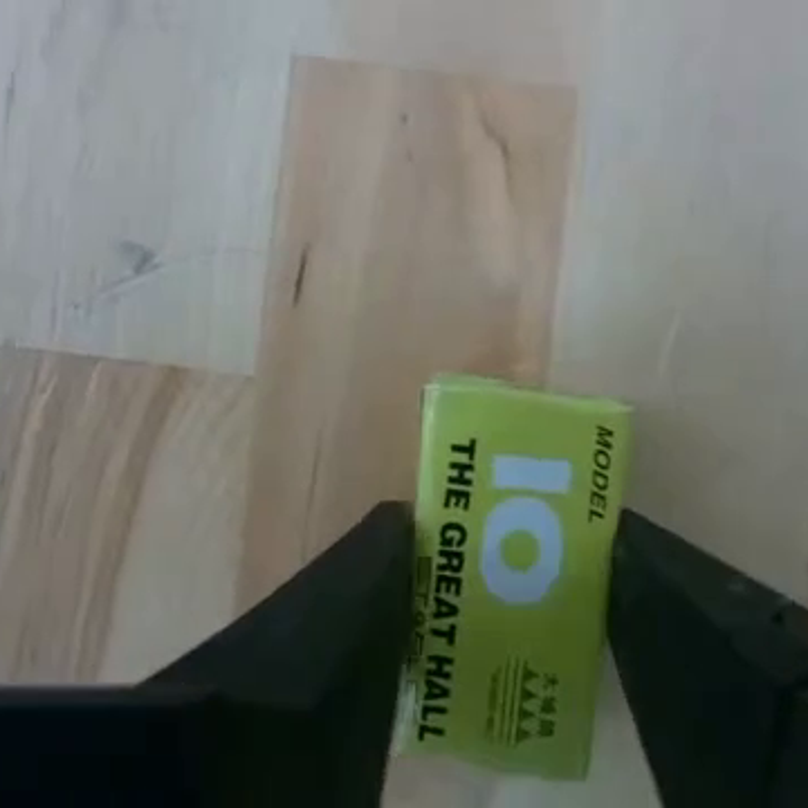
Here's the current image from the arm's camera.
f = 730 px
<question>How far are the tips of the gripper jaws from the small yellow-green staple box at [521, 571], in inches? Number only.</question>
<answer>0.7</answer>
